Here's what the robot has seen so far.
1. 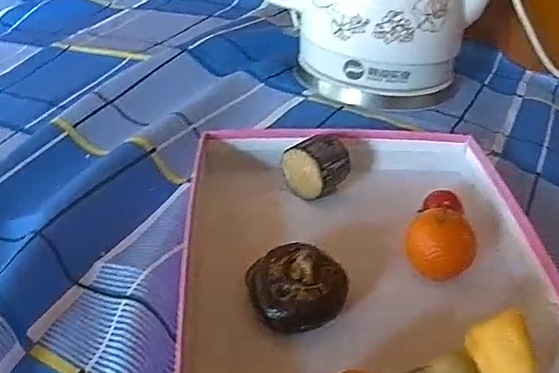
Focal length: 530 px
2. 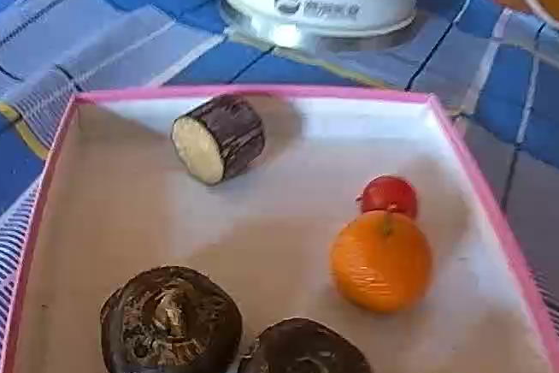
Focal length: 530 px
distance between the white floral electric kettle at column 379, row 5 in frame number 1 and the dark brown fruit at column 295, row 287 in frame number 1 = 26.2 cm
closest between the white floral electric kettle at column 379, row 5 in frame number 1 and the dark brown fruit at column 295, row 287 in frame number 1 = the dark brown fruit
